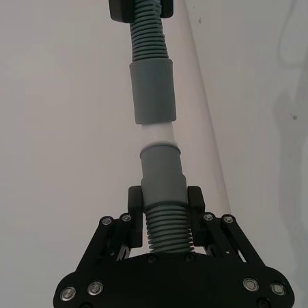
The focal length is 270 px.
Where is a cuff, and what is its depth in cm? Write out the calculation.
Position in the image: (153, 92)
Edges: (150, 58), (156, 123)
Apparent span = √((156 − 150)² + (123 − 58)²) = 65 px
True span ≈ 4.0 cm
Depth = focal length × true span / apparent span = 270 × 4.0 / 65 = 16.6 cm
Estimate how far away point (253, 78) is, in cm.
30.8
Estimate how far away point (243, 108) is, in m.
0.321
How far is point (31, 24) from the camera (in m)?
0.457
